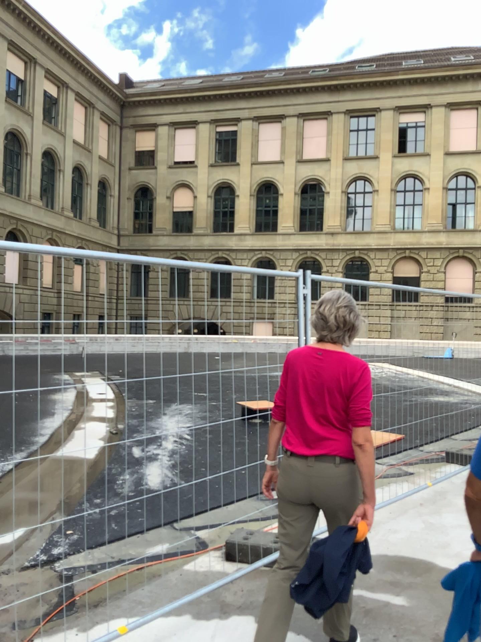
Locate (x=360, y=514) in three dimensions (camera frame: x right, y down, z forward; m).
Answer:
(0.51, 0.83, 2.26)

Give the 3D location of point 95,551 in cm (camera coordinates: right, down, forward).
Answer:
(-103, 164, 374)

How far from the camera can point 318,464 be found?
91.4 inches

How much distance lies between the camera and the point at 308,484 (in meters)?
2.33

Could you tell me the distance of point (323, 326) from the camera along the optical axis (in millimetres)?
2379

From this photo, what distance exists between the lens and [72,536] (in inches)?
150

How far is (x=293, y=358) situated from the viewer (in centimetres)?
244

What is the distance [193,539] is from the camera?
12.9 ft

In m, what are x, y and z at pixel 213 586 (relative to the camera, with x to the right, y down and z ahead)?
(-0.17, 1.63, 3.22)

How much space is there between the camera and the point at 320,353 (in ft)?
7.84

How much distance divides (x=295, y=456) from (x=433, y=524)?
242cm

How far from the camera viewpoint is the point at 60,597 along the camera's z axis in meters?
3.10

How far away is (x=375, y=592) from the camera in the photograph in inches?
128

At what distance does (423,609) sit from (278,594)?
121 centimetres
